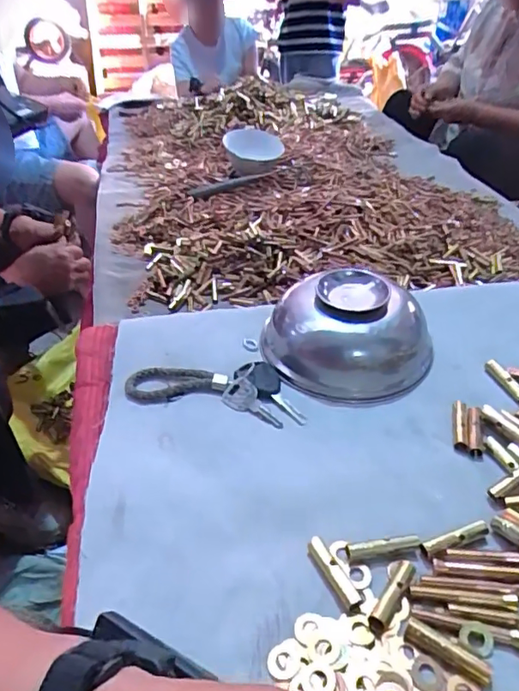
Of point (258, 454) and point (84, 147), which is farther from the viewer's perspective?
point (84, 147)

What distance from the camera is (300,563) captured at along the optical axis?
12.31 inches

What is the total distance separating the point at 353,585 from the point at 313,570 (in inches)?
0.93

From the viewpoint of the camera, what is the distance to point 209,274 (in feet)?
3.03

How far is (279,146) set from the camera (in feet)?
4.04

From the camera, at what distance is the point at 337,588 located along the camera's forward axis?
0.30m

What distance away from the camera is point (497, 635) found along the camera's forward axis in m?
0.28

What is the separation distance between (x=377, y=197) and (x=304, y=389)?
80.7cm

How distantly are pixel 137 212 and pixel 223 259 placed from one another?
0.32 meters

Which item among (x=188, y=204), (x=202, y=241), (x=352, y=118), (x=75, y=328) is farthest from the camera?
(x=352, y=118)

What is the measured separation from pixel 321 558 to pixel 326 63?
2482 millimetres

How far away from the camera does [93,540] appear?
32.1cm

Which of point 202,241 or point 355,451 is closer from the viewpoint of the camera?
point 355,451

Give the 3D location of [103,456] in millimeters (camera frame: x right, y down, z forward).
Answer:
(-106, 76, 369)

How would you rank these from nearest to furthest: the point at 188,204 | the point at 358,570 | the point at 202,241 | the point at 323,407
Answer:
1. the point at 358,570
2. the point at 323,407
3. the point at 202,241
4. the point at 188,204

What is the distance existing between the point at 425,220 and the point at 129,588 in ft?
3.07

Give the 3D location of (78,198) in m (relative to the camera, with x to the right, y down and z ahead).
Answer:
(-0.429, -0.349, 1.284)

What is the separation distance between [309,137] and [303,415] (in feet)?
4.17

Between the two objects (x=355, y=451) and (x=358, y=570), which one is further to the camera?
(x=355, y=451)

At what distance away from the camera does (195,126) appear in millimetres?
1489

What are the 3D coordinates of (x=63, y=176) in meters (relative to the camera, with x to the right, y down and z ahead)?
(-0.471, -0.406, 1.297)

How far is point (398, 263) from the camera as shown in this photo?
90.7 cm

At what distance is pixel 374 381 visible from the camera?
0.42m
